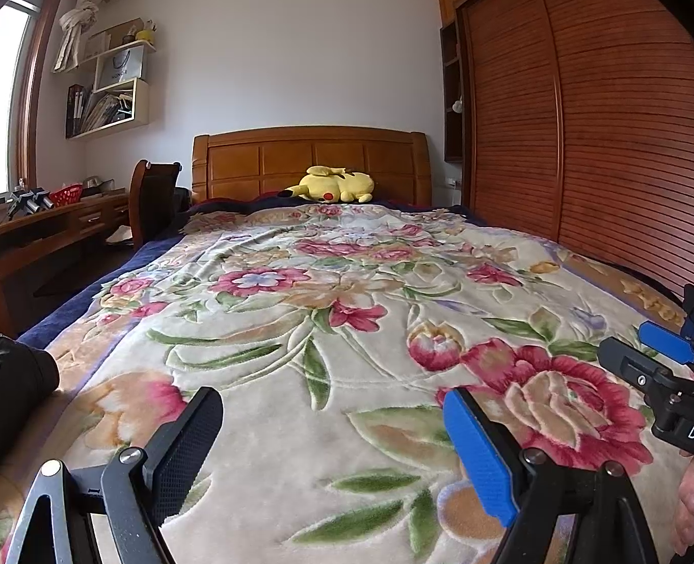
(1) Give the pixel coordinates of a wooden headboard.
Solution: (310, 160)
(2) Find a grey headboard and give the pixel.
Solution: grey headboard not found
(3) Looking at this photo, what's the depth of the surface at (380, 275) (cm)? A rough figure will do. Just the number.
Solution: 66
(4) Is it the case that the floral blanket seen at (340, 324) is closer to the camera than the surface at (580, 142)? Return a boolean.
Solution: true
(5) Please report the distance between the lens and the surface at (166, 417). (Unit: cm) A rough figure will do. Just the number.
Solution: 24
